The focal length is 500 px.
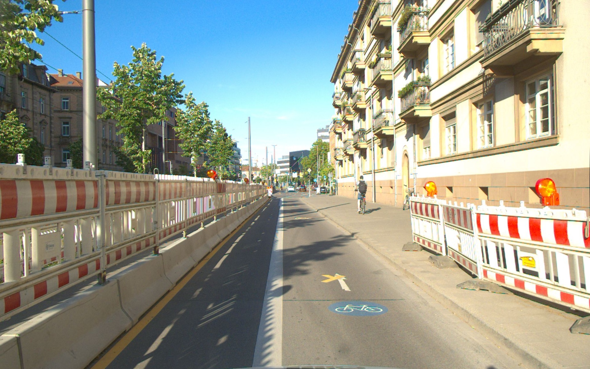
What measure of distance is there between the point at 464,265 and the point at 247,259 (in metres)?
4.06

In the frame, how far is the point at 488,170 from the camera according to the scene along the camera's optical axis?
16.4 metres

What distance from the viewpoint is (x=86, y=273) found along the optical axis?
4503 mm

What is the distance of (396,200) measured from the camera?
3002 centimetres

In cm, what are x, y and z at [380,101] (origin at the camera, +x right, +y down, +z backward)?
(587, -558, -3607)

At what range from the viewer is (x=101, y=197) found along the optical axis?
493 centimetres

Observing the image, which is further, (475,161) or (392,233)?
(475,161)

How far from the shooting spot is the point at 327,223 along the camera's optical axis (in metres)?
19.3

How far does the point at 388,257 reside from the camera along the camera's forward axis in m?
10.1

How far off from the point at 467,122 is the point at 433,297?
12780mm

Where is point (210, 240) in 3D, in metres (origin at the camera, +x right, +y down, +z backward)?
(-2.09, 1.32, -11.58)

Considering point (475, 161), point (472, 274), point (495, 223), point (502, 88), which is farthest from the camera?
point (475, 161)

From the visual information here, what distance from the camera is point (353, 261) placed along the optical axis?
9.75 metres

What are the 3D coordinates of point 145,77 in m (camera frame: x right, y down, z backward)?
(-5.19, -3.31, -16.66)

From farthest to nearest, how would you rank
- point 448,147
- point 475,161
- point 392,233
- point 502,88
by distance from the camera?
1. point 448,147
2. point 475,161
3. point 502,88
4. point 392,233

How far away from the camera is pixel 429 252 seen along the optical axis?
992 cm

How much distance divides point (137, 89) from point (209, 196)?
20.9 ft

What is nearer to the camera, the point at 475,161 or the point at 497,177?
the point at 497,177

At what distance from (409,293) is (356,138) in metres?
35.8

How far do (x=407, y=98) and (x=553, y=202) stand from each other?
1259cm

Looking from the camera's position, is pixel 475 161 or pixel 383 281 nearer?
pixel 383 281

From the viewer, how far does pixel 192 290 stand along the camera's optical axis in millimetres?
6996

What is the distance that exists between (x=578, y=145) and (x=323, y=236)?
6.80 m
